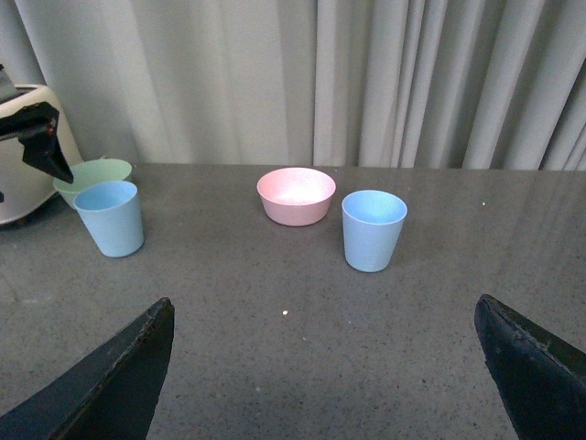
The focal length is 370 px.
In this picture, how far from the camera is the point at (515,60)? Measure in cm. 59.3 centimetres
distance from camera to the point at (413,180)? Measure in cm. 69.6 centimetres
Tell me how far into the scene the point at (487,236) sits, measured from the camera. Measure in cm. 53.7 centimetres
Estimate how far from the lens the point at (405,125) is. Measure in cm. 67.8 centimetres
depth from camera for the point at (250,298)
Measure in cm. 43.1 centimetres
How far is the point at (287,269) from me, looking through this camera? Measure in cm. 47.5 centimetres
